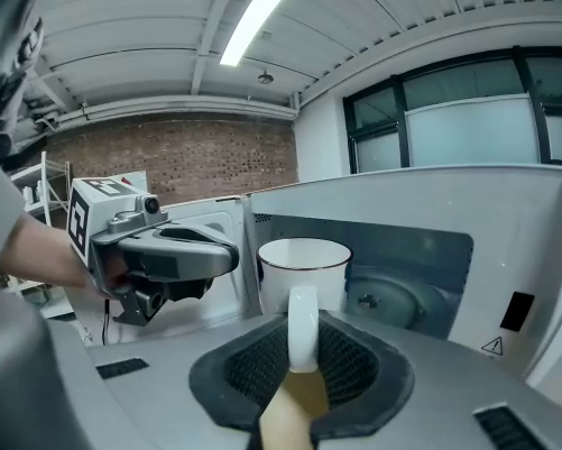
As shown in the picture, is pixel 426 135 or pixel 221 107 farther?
pixel 221 107

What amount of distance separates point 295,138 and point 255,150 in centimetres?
97.6

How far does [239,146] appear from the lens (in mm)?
2916

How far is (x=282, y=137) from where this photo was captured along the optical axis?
3.302 meters

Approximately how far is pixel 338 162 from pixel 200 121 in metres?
2.407

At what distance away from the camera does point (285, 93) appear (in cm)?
281.2

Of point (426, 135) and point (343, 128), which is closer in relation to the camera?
point (426, 135)

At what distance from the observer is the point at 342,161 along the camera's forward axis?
8.644ft

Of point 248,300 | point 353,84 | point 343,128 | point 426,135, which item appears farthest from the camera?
point 343,128

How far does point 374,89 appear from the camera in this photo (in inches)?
80.24

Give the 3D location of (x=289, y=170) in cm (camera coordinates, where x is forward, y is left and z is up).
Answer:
(349.1, -17.1, 115.7)

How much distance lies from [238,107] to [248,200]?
9.815 feet

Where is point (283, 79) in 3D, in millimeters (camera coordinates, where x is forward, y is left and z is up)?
(2358, 46, 2420)

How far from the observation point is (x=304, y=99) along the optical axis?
2796mm

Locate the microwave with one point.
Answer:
(432, 264)

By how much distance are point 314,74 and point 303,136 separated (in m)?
1.184

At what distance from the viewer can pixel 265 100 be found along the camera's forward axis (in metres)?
2.979

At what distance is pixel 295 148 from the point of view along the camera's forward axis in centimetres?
348.2
